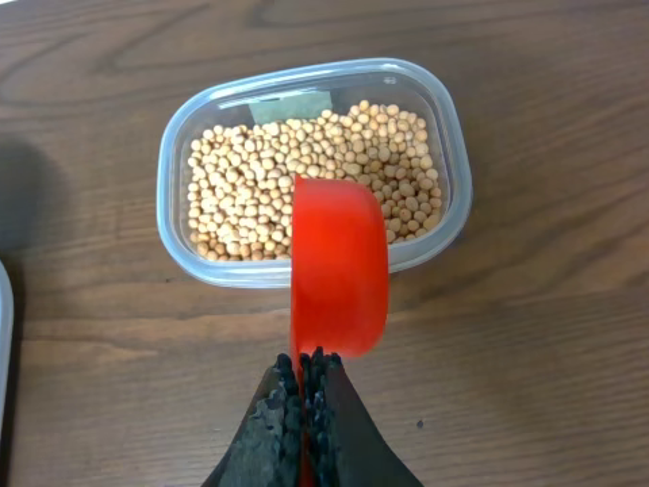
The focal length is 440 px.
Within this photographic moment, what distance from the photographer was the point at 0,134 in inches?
13.53

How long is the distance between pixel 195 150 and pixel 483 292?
190 millimetres

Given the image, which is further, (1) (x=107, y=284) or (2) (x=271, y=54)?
(2) (x=271, y=54)

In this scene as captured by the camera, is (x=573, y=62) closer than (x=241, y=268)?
No

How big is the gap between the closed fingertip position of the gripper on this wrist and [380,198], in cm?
15.9

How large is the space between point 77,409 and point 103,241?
11.3 centimetres

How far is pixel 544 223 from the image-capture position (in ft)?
0.920

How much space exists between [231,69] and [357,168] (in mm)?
162

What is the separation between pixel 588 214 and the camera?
0.280m

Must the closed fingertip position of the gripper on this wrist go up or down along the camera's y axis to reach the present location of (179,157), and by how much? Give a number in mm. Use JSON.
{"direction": "up", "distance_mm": 83}

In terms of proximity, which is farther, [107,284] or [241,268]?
[107,284]

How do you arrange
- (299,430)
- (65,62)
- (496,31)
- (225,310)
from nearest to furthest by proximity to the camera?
(299,430), (225,310), (496,31), (65,62)

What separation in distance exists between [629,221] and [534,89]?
106mm

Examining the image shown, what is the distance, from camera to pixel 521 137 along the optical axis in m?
0.301

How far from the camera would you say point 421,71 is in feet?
0.775

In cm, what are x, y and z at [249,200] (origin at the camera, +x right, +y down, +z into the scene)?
(-4.2, -2.4, 24.0)

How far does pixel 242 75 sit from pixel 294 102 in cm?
10.8

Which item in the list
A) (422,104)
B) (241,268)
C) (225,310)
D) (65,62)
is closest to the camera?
(241,268)

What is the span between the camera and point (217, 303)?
0.923 feet

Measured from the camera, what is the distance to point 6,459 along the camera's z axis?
0.261 meters

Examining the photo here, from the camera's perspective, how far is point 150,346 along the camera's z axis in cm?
27.6

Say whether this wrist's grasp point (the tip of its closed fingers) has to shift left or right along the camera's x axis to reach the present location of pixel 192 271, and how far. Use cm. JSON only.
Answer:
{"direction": "left", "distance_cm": 5.9}

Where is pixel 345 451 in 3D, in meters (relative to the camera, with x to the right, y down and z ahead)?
(0.003, 0.029, 0.062)

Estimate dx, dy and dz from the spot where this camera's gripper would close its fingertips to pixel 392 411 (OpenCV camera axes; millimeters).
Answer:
(46, 61, 158)

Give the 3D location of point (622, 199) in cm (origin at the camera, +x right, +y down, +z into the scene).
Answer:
(18.2, -2.7, 28.1)

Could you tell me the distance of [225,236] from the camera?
0.763 ft

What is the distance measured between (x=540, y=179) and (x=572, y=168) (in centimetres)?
2.1
